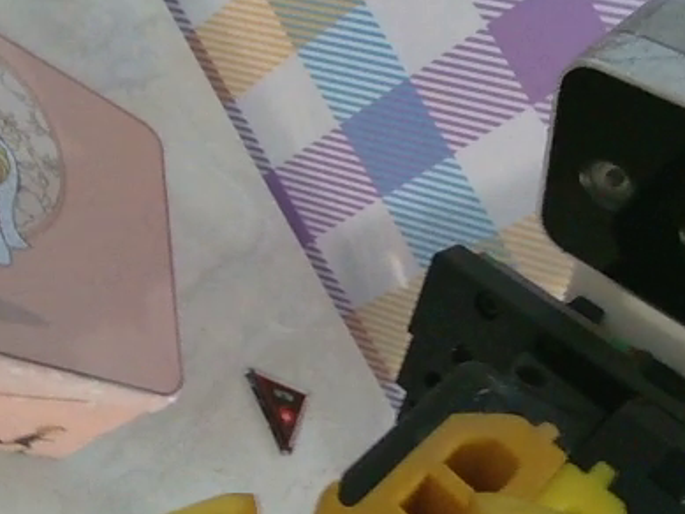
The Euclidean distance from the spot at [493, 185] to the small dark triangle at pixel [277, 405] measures 310 mm.
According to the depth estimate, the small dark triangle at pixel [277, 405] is 518 mm from the camera.
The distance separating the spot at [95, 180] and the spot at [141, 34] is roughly 332 mm.
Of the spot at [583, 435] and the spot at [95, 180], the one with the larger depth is the spot at [95, 180].
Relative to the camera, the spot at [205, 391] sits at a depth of 471 mm.
